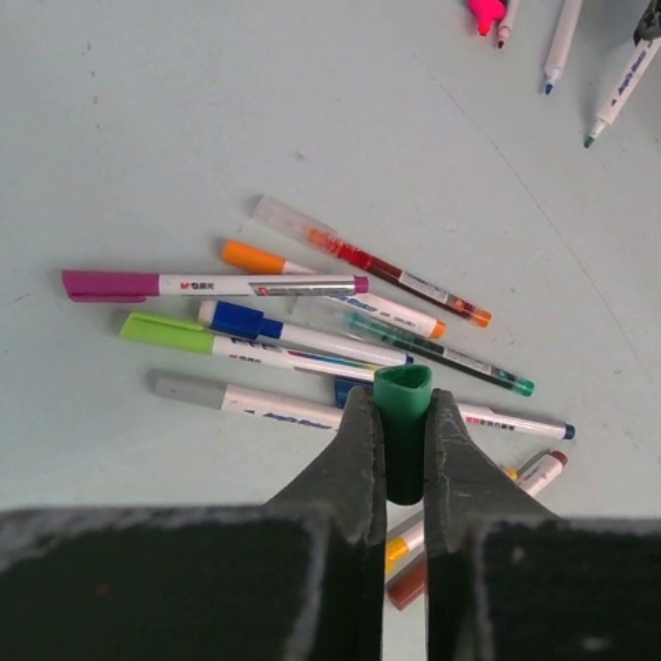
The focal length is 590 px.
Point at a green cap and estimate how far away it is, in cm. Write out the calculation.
Pixel: (153, 329)
Edge pixels: (124, 323), (212, 340)
Apparent size = √((212 − 124)² + (340 − 323)²) = 90 px
True size ≈ 3.9 cm
Depth = focal length × true size ÷ apparent size = 590 × 3.9 ÷ 90 = 25.6 cm
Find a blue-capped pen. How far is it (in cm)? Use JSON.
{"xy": [233, 320], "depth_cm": 28.6}
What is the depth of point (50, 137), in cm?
28.7
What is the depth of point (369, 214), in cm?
33.7
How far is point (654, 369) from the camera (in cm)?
38.3
